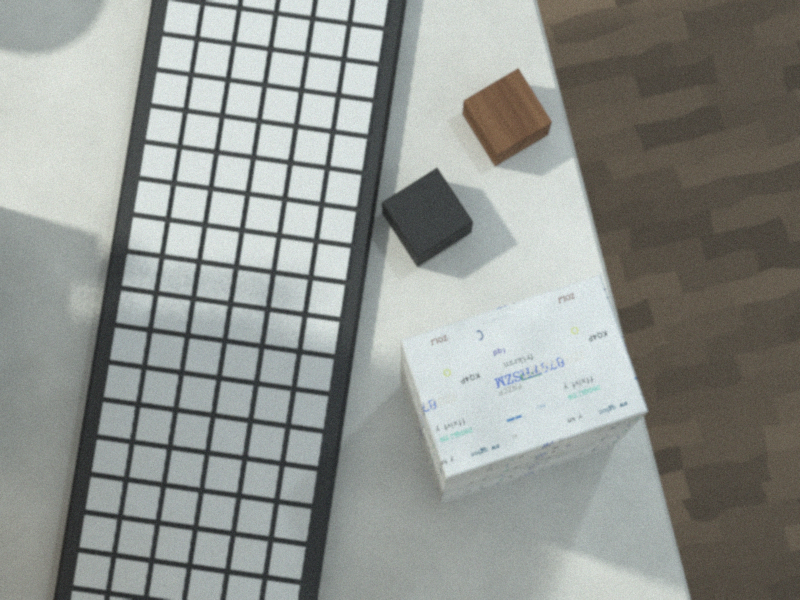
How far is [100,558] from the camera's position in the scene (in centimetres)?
126.1

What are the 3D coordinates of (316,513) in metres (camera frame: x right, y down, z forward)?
(-0.042, 0.107, 1.267)

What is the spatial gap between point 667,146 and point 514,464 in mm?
924

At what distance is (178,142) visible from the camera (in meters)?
1.294

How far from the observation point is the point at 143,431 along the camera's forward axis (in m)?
1.270

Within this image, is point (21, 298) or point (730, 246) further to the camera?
point (730, 246)

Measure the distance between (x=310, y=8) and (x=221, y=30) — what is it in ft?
0.154

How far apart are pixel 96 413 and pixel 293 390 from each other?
10.0 cm

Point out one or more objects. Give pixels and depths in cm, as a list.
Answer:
- keyboard (232, 301): 128.2 cm

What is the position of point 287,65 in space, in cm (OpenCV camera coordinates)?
(-5.7, -12.0, 129.7)

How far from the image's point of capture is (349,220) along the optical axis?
1285 millimetres

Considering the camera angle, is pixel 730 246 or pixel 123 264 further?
pixel 730 246

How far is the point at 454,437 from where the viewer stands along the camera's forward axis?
110.6cm

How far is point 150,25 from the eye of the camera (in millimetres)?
1303

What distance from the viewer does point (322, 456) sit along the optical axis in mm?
1271

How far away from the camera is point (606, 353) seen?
1111 millimetres

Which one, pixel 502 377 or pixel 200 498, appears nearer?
pixel 502 377

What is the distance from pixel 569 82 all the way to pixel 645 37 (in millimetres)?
73
